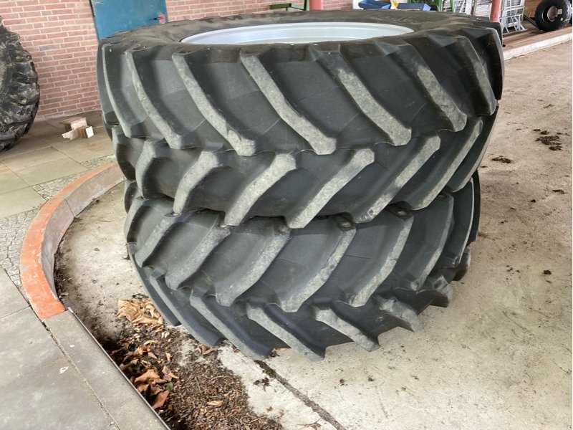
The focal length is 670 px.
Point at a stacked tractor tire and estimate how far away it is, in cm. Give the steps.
Location: (301, 171)
Opposite edges: (127, 197), (485, 145)
Size in the image = √((485 − 127)² + (197 − 145)²) = 362 px
Actual size ≈ 150.0 cm
Depth = focal length × actual size ÷ size in the image = 670 × 150.0 ÷ 362 = 277.6 cm
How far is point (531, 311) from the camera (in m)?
3.558
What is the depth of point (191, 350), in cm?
343.3
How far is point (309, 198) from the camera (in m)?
2.705
